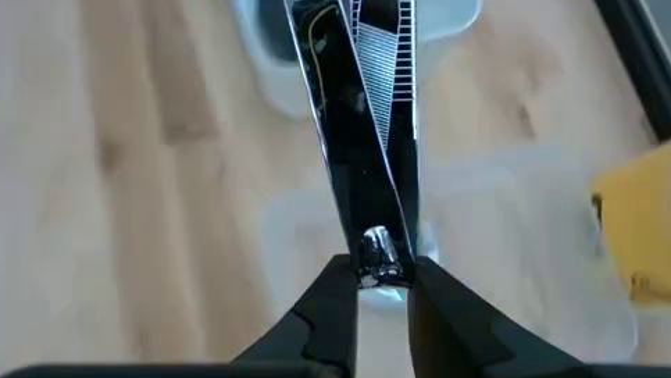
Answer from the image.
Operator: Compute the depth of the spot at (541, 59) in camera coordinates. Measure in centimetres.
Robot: 35.2
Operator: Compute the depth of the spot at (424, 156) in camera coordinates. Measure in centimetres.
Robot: 32.0
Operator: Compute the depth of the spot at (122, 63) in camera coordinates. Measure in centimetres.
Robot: 32.0
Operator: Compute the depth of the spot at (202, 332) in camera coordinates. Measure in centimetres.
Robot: 27.7
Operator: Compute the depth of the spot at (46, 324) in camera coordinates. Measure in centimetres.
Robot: 27.0
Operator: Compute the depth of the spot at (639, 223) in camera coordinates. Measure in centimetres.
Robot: 24.3
